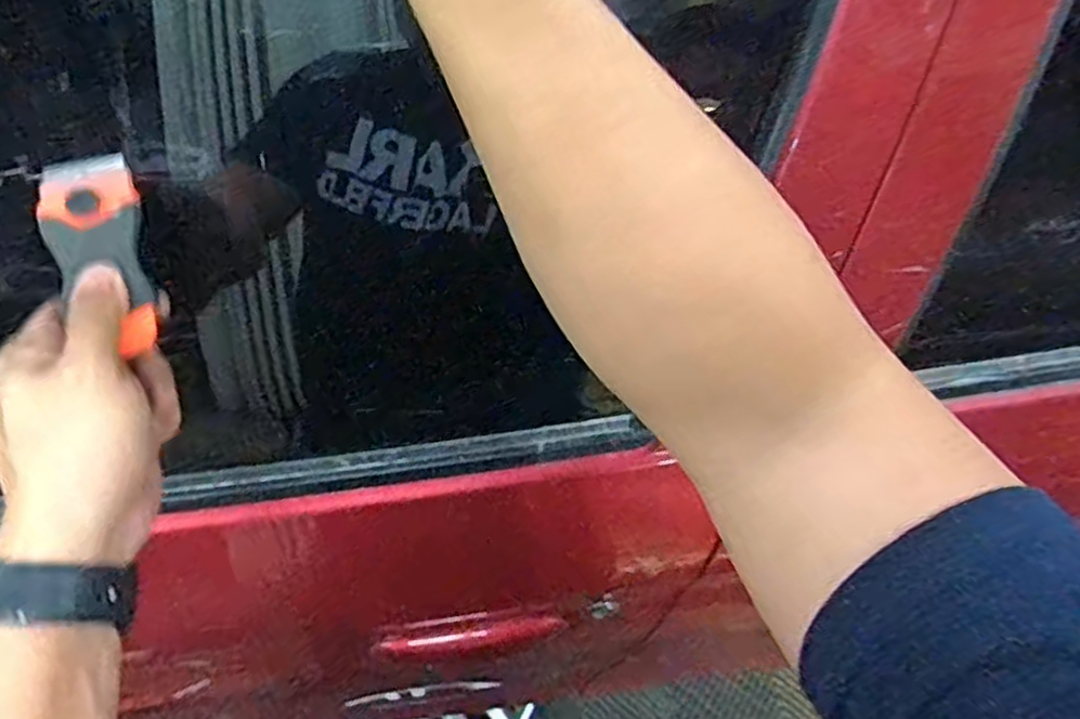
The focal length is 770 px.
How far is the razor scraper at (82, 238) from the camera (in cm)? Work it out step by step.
Edge pixels: (90, 157), (128, 360)
True span ≈ 9.9 cm
Apparent span = √((128 - 90)² + (360 - 157)²) = 207 px
Depth = focal length × true span / apparent span = 770 × 9.9 / 207 = 36.8 cm
